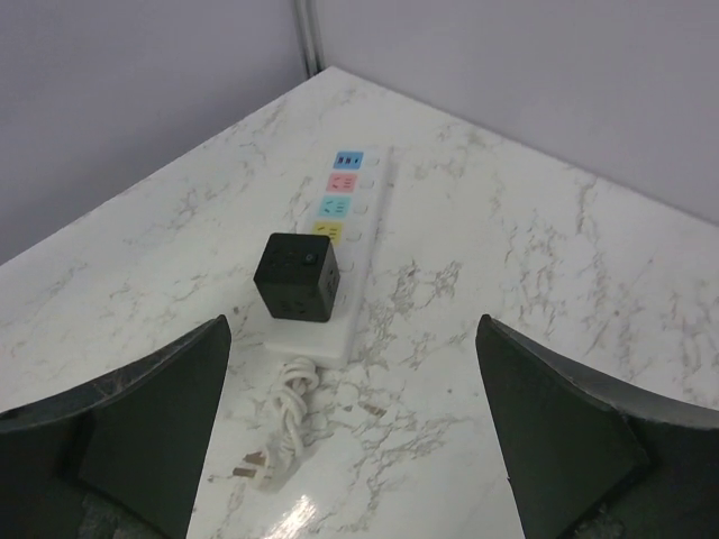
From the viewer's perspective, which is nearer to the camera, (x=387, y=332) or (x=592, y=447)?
(x=592, y=447)

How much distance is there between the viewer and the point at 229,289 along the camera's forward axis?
487 mm

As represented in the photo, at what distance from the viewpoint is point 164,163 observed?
697 millimetres

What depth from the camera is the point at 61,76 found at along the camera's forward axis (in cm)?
53.9

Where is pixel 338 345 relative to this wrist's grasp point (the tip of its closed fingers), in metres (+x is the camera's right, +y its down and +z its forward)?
(-0.015, 0.047, 0.250)

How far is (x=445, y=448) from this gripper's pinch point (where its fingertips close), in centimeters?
26.0

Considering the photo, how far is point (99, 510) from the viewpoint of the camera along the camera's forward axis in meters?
0.076

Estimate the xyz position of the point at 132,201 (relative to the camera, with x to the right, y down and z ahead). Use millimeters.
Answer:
(-309, -94, 597)

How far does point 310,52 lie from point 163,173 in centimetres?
34.2

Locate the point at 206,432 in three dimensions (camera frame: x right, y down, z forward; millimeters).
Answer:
(-45, 48, 129)

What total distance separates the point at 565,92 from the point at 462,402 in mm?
376

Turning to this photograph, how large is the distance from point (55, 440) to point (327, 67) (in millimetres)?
819

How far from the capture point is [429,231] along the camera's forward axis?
511 millimetres

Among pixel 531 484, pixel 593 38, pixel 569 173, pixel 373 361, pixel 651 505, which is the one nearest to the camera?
pixel 651 505

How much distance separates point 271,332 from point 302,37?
569mm

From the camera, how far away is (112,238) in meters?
0.555

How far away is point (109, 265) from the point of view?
527mm

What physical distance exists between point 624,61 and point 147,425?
20.92 inches

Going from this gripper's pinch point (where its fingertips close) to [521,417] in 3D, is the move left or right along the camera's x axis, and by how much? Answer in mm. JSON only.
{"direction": "right", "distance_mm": 43}

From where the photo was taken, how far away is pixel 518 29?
49.9 cm

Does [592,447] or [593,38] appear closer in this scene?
[592,447]

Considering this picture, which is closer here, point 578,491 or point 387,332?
point 578,491

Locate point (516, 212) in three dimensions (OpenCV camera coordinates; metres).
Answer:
(0.187, -0.068, 0.517)

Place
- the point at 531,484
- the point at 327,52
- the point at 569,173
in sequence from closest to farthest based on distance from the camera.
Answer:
1. the point at 531,484
2. the point at 569,173
3. the point at 327,52

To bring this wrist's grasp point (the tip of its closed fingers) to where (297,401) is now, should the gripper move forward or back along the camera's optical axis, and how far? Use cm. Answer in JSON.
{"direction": "forward", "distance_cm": 22.1}

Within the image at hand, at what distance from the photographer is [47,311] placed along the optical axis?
49.3cm
